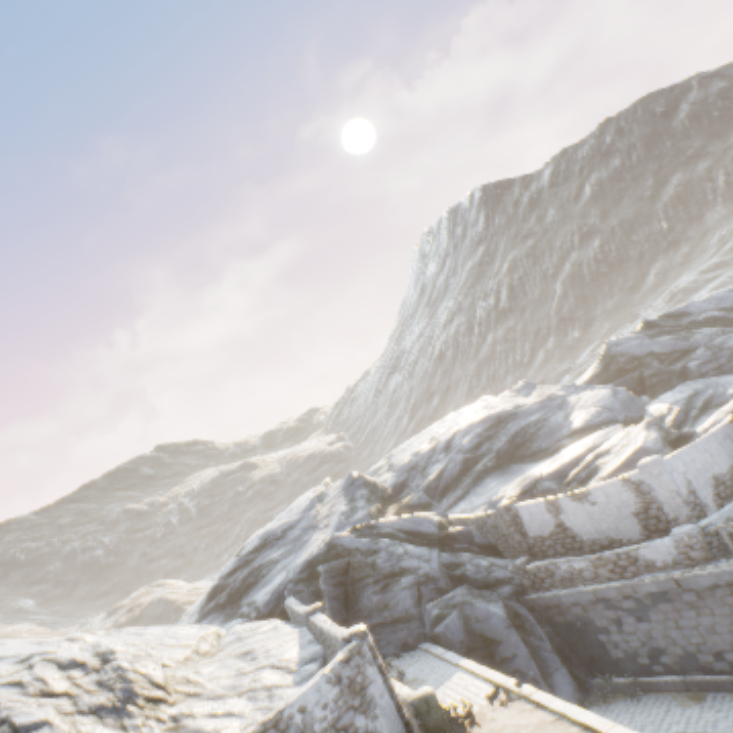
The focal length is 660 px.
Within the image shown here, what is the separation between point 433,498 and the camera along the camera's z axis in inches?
1432

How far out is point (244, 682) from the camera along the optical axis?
20891 mm

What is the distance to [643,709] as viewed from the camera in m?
22.0

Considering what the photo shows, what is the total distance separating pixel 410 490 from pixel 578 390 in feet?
38.5

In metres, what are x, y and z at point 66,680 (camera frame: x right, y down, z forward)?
(-9.83, 10.27, 20.24)

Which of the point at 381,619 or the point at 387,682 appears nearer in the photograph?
the point at 387,682

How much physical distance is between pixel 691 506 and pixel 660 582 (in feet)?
8.59

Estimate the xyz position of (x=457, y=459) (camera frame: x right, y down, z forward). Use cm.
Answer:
(464, 518, 3744)

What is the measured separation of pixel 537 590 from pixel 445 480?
11.4 m

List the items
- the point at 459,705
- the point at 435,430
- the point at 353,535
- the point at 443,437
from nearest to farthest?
the point at 459,705
the point at 353,535
the point at 443,437
the point at 435,430

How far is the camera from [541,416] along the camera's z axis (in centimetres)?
3938

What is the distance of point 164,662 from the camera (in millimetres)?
22885

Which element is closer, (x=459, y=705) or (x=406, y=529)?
(x=459, y=705)

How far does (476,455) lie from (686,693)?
16808 mm

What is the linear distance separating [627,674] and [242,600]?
719 inches

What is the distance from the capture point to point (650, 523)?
23.3 metres

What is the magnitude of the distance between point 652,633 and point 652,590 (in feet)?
4.98

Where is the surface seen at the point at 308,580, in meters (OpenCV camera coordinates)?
(-2.79, 9.42, 28.85)

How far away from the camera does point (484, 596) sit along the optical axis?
84.8 ft

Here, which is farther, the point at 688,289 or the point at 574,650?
the point at 688,289

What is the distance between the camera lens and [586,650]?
80.2 feet

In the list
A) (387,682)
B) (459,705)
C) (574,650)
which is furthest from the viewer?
(574,650)

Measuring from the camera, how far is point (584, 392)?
4064 cm
